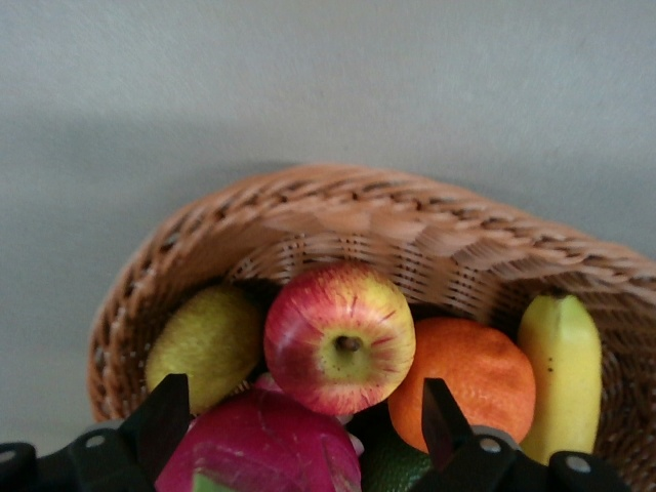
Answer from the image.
**Relative to the orange ridged fruit at (466, 379), is the gripper on the right or the left in this photo?**
left

**left or right: the magenta dragon fruit at (261, 446) position relative to gripper in the image?**
left

**Which of these two is farther away from the gripper's fingertips: the basket at (410, 209) or the yellow-green pear-like fruit at (205, 342)?**
the basket

**In the photo, is the red-and-yellow apple at (338, 337) right or left of the orange ridged fruit at (466, 379)?**
left

**To be placed on the magenta dragon fruit at (261, 446), does the basket at (410, 209) have to go down or up in the frame?**
down

